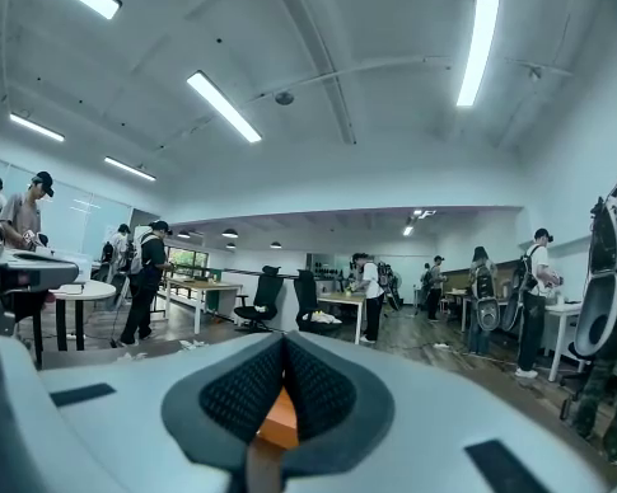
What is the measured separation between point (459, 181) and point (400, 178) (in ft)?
3.045

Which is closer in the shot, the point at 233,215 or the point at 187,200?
the point at 233,215

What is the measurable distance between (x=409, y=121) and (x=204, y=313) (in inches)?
203.90

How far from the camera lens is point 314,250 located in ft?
17.612

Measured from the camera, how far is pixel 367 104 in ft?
7.710

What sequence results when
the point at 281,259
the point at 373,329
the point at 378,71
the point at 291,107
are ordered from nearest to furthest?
the point at 378,71 < the point at 291,107 < the point at 373,329 < the point at 281,259

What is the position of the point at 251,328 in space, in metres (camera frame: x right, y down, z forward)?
(-0.877, 1.296, 2.802)

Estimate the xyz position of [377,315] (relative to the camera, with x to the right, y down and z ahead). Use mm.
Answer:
(1189, 1190, 3159)

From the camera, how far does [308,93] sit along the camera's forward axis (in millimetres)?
2300

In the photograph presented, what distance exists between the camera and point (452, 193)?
2.470 m

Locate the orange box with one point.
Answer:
(277,416)

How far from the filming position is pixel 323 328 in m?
2.365

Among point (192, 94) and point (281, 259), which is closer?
point (192, 94)

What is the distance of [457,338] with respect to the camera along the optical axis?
302.8 cm

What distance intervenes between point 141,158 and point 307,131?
4.368 metres

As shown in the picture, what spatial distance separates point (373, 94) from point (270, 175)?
7.571ft

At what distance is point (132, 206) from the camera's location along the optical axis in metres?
3.802

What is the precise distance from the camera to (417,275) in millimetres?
5188
